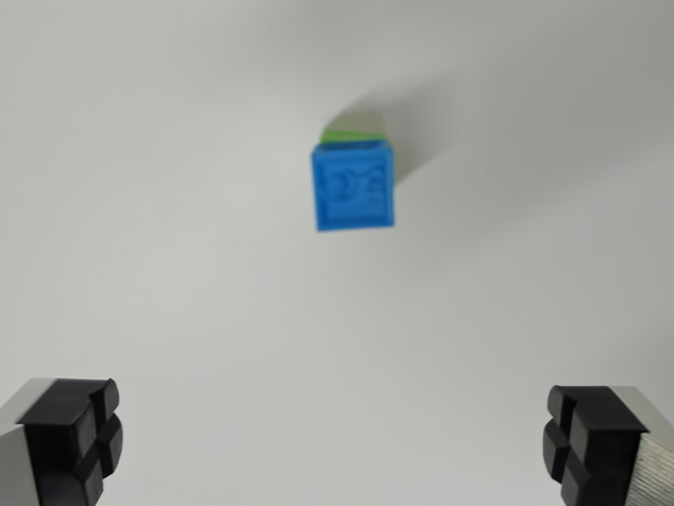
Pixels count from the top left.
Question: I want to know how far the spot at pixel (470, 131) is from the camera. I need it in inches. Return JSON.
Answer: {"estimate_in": 17.5}

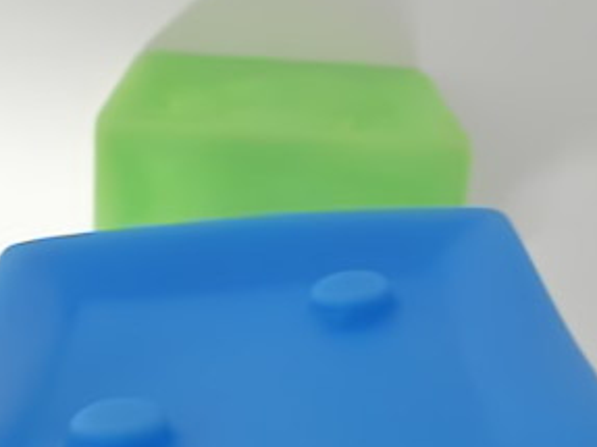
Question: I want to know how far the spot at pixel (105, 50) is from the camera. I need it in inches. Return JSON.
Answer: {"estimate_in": 7.7}

